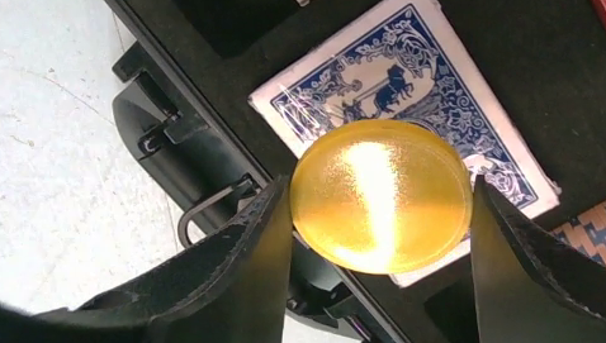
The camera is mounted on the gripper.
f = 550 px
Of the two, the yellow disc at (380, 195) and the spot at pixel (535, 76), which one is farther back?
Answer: the spot at pixel (535, 76)
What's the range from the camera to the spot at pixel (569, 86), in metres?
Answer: 0.165 m
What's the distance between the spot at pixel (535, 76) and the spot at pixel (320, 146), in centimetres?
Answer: 7.8 cm
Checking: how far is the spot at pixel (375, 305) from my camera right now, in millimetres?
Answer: 214 mm
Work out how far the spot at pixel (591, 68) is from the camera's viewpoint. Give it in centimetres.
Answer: 16.3 cm
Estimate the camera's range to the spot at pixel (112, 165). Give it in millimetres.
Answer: 264 mm
